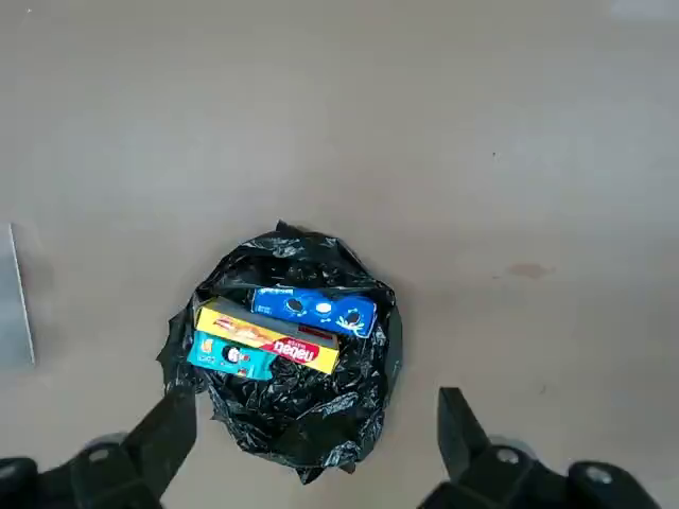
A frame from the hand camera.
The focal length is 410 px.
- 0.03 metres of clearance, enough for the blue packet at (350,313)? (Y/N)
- N.
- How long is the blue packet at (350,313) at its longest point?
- 0.179 metres.
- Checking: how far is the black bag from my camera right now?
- 0.658 metres.
